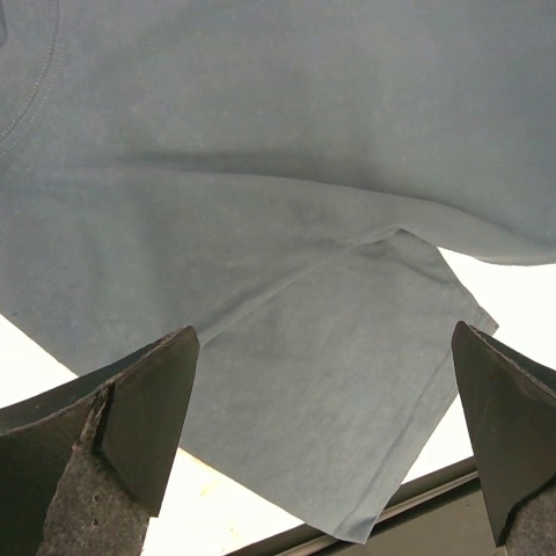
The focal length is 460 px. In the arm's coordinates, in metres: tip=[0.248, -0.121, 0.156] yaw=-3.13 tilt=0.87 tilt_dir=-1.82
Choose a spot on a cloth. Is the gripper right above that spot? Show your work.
Cloth: at (249, 173)
Spot straight below the gripper: (259, 299)
Error right in the picture ~ -0.005 m
Error up in the picture ~ 0.079 m
Picture right, in the arm's axes = (cos(yaw), sin(yaw)) = (cos(-3.13), sin(-3.13)) = (-1.000, -0.012)
Picture up, in the arm's axes = (-sin(yaw), cos(yaw)) = (0.012, -1.000)
Move = error right * picture right + error up * picture up = -0.005 * (-1.000, -0.012) + 0.079 * (0.012, -1.000) = (0.006, -0.079) m
Goal = tip + move = (0.248, -0.121) + (0.006, -0.079) = (0.254, -0.200) m
Distance to move = sqrt(0.006**2 + (-0.079)**2) = 0.079 m
Lined up (within 0.02 m)? 0.079 >= 0.02, so no
